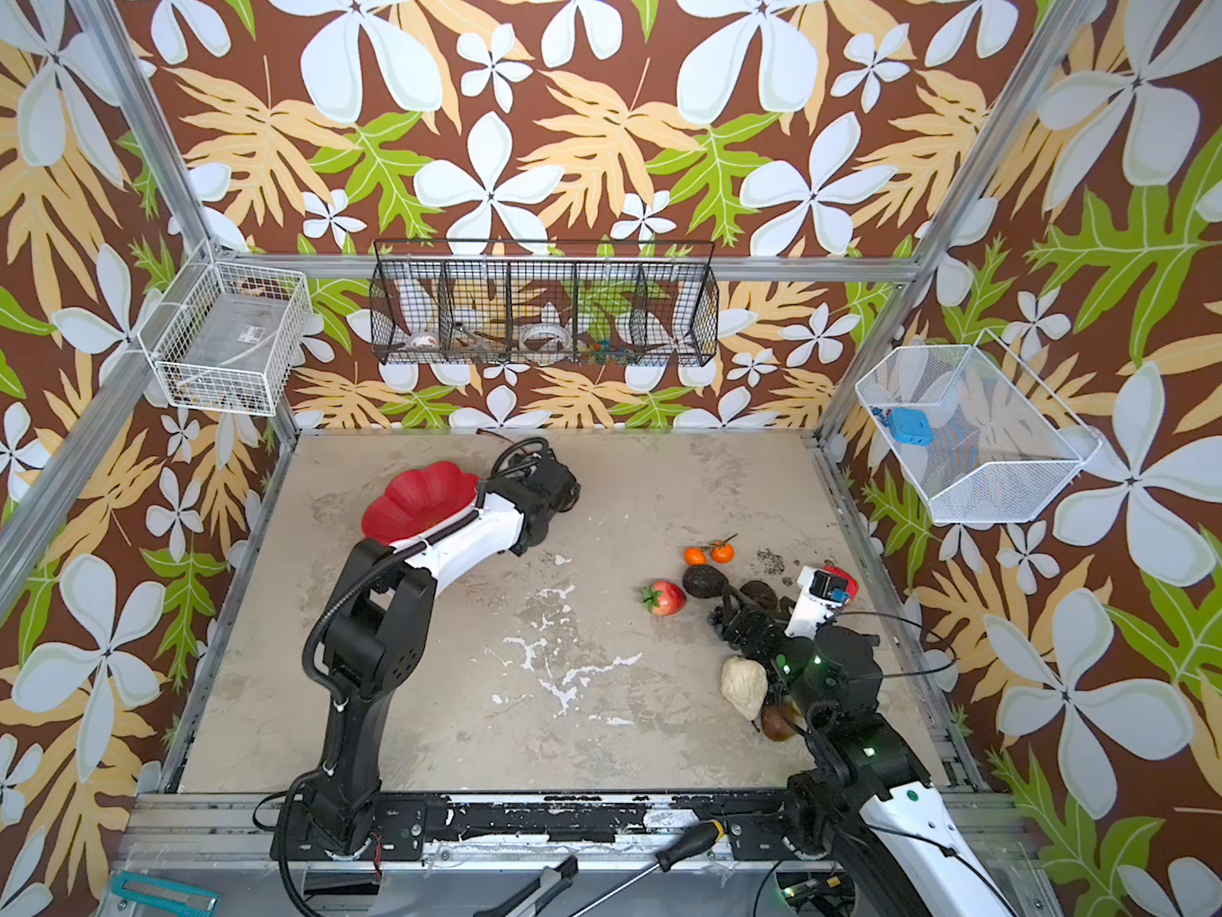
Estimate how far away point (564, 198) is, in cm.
86.9
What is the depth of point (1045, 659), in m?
0.72
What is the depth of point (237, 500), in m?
1.05
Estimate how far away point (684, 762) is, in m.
0.82
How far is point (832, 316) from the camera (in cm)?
104.4
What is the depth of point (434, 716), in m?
0.86
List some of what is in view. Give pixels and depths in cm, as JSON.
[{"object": "dark avocado", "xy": [703, 581], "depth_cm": 94.3}, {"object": "red apple with leaf", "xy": [662, 598], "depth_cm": 93.1}, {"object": "dark purple mangosteen", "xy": [759, 591], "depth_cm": 93.2}, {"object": "black base rail", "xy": [641, 828], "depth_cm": 76.4}, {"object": "blue object in basket", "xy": [910, 426], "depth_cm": 87.2}, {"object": "black wire basket", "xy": [594, 304], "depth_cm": 99.3}]
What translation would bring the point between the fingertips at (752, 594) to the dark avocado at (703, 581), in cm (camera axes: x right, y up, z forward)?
-2.7, -0.4, 13.9
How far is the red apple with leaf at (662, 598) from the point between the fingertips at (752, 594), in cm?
16.4
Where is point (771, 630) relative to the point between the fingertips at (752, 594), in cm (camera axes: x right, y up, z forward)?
-2.0, -2.3, -10.8
